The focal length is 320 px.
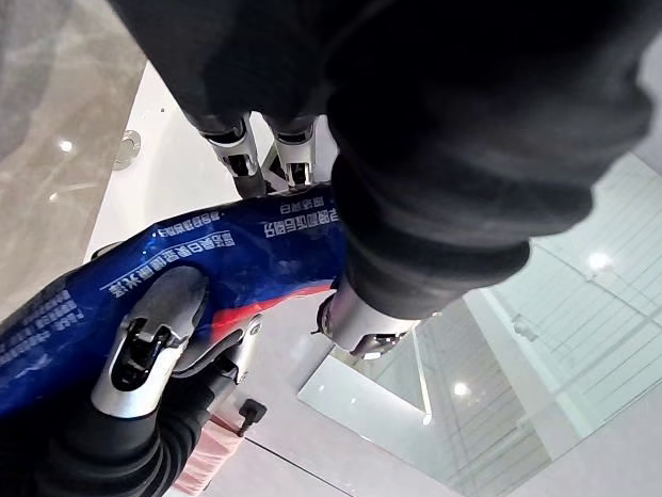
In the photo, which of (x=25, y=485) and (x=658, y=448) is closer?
(x=25, y=485)

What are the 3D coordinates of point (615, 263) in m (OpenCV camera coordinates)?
(0.547, 0.030, 0.598)

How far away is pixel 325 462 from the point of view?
2.705 feet

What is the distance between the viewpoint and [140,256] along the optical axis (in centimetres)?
9.5

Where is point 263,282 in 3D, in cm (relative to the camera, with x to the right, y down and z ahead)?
(-2.0, 1.0, 9.7)

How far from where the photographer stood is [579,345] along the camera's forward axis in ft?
2.16

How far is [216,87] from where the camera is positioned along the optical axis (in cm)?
7.4

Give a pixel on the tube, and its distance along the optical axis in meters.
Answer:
(238,250), 0.095 meters

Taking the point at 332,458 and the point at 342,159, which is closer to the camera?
the point at 342,159

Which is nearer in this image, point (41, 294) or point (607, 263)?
point (41, 294)

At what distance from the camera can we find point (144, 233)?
9.7 centimetres

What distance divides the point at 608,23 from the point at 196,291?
0.10 meters

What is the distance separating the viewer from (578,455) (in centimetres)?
71.1

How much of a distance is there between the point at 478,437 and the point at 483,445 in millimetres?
27

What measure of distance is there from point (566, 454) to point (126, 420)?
98.2cm

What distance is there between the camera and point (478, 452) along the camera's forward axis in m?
0.77

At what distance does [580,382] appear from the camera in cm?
68.1

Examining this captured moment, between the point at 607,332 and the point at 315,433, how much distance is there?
0.69 meters
